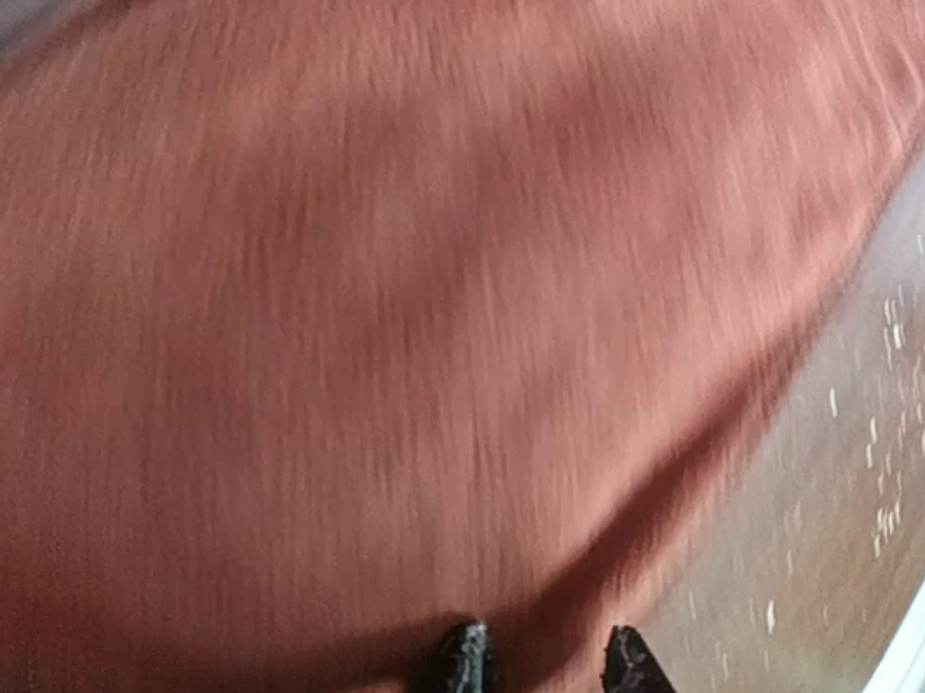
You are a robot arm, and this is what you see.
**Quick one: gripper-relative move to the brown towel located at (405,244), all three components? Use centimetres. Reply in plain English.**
Seen from the gripper's frame, the fingertips reach the brown towel located at (405,244) by moving 2.2 cm to the left, 6.5 cm up and 2.4 cm forward.

